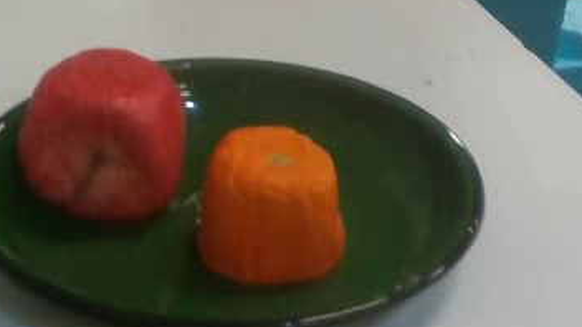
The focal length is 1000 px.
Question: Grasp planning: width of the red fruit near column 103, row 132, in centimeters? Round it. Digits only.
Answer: 7

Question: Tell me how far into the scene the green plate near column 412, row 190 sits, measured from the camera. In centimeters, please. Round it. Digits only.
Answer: 47

